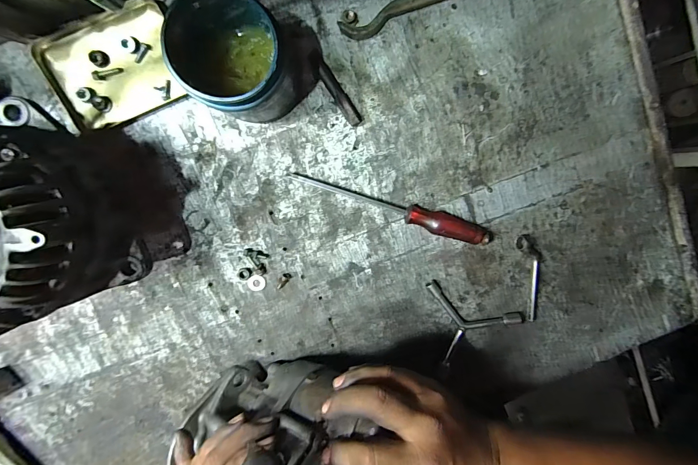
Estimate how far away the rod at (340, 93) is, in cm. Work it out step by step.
Edges: (319, 63), (359, 125)
Actual size parallel to the image plane ≈ 7.9 cm
Size in pixels = √((359 − 319)² + (125 − 63)²) = 74 px
Focal length ≈ 340 px
Depth = focal length × actual size / size in pixels = 340 × 7.9 / 74 = 36.3 cm
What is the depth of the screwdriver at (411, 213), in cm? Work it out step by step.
Edges: (291, 178), (492, 235)
Actual size parallel to the image plane ≈ 23.5 cm
Size in pixels = √((492 − 291)² + (235 − 178)²) = 209 px
Depth = focal length × actual size / size in pixels = 340 × 23.5 / 209 = 38.2 cm
